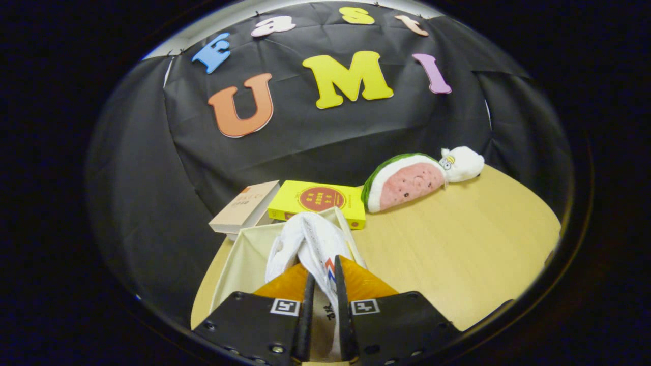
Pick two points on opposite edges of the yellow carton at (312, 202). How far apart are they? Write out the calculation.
Real size ≈ 26.5 cm
Edge pixels: (273, 197), (364, 209)
Size in pixels = √((364 - 273)² + (209 - 197)²) = 92 px
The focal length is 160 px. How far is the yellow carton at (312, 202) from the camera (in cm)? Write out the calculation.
Distance = focal length × real size / size in pixels = 160 × 26.5 / 92 = 46.1 cm
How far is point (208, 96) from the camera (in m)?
0.519
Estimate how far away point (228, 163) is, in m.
0.672
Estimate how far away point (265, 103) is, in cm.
58.9
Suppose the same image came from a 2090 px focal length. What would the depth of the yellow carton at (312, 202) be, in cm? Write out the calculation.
Distance = focal length × real size / size in pixels = 2090 × 26.5 / 92 = 602.0 cm
